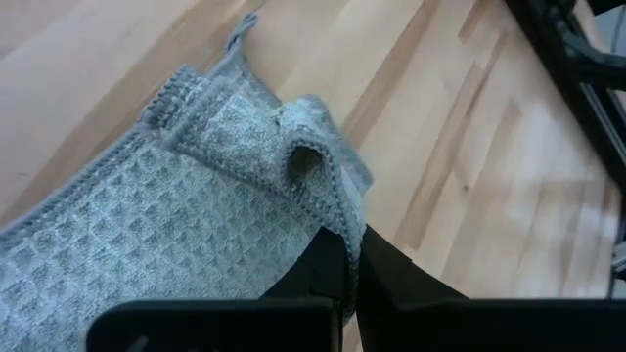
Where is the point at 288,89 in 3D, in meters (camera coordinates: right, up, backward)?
(-0.016, 0.052, -0.185)

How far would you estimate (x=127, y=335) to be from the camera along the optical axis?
37 mm

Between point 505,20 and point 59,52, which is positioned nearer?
point 59,52

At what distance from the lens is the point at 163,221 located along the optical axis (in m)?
0.137

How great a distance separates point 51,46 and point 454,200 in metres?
0.262

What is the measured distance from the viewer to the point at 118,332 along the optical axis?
0.120 ft

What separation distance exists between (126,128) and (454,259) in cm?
23.5

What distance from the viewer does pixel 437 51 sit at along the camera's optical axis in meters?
0.258

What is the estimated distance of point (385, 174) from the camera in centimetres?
21.7

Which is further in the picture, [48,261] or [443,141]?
[443,141]

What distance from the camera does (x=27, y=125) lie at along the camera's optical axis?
0.406 ft

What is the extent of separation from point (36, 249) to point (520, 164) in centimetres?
36.2

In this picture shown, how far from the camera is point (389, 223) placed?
215 mm

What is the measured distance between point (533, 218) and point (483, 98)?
0.131 m

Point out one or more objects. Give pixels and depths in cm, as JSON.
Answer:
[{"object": "small loop tag", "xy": [245, 27], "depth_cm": 17.0}]

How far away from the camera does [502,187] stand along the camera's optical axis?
0.288 metres

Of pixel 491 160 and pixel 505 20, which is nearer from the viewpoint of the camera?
pixel 491 160

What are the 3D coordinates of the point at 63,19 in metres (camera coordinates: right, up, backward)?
(-0.107, 0.068, -0.133)
